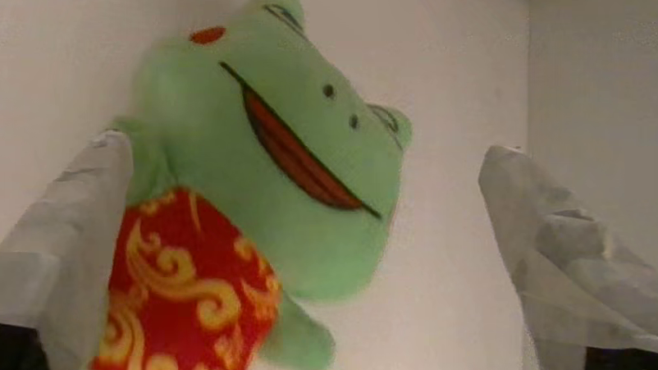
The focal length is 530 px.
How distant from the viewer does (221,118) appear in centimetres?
19.7

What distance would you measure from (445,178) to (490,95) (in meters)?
0.103

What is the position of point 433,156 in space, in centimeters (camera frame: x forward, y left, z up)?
(38.1, -7.1, 2.0)

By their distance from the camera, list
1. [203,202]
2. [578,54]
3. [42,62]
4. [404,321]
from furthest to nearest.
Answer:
[578,54]
[404,321]
[42,62]
[203,202]

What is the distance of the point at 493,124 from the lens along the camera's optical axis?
431mm

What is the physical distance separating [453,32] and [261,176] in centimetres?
29.5

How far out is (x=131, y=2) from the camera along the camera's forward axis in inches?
10.92

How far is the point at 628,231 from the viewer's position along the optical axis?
1.130 ft

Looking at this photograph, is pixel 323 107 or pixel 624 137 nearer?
pixel 323 107

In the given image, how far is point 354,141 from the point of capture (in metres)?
0.227

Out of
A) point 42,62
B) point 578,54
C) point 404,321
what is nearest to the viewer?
point 42,62

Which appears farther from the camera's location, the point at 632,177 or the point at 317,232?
the point at 632,177

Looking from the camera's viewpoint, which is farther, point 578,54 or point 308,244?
point 578,54

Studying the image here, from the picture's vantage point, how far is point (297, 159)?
209mm

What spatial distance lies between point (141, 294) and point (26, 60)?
0.146 meters

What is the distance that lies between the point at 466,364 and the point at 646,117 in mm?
196

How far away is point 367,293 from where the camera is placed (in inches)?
12.33

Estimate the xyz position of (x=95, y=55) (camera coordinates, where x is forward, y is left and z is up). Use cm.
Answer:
(25.6, 11.9, 6.6)

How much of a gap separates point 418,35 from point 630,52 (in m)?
0.144

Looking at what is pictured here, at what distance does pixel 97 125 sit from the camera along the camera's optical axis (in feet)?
0.808

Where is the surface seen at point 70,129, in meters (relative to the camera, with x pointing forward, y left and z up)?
(0.238, 0.124, 0.027)

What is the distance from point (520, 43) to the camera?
0.493 meters

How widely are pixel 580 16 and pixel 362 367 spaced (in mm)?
336
